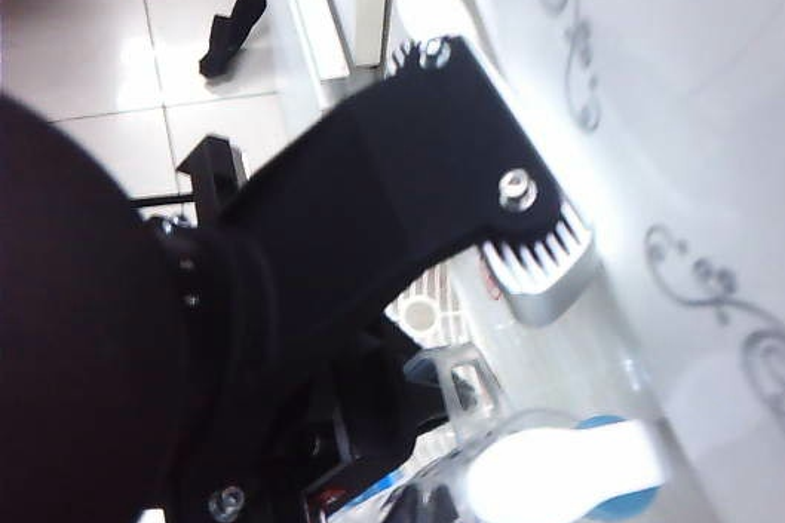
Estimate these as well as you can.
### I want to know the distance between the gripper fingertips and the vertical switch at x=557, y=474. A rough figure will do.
Straight-line range from the fingertips to the vertical switch at x=557, y=474: 57 mm.

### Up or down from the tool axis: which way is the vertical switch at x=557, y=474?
For pointing at the vertical switch at x=557, y=474, the required vertical shift in the end effector's frame is down.

